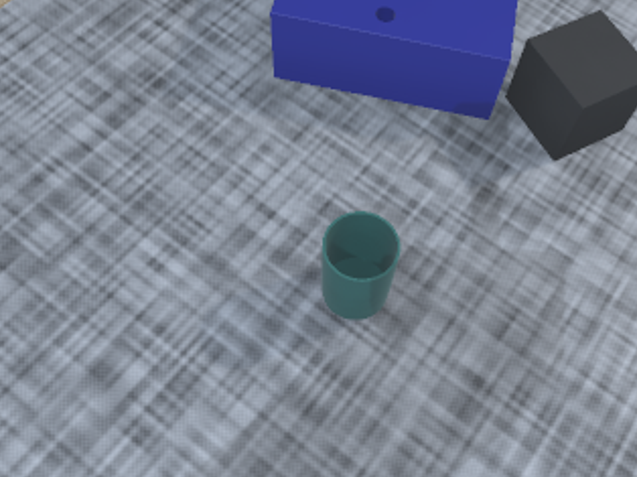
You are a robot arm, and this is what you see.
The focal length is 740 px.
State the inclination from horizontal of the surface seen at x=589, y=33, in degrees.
about 0 deg
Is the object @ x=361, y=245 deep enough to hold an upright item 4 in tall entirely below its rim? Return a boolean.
false
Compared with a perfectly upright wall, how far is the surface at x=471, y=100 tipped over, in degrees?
about 0 deg
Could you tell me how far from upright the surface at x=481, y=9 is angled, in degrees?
about 90 deg
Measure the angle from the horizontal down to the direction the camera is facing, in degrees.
about 63 deg
